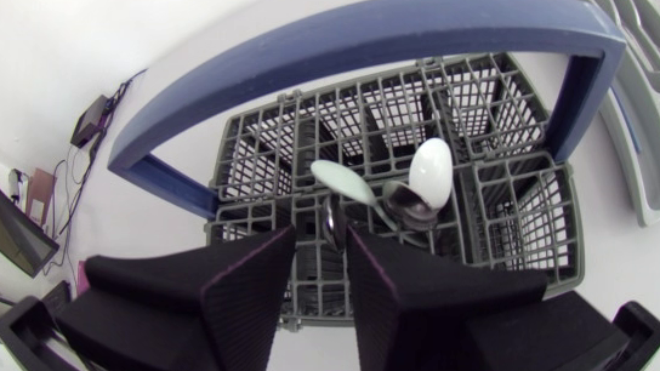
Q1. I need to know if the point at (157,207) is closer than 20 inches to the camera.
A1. yep

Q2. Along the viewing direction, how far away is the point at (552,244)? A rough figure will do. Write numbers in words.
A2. four inches

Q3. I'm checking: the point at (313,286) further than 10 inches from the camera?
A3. nope

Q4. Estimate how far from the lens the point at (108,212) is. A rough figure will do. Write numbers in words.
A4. eighteen inches

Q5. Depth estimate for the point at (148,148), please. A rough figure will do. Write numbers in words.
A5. three inches

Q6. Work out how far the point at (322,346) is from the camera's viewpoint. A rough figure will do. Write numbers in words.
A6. nine inches

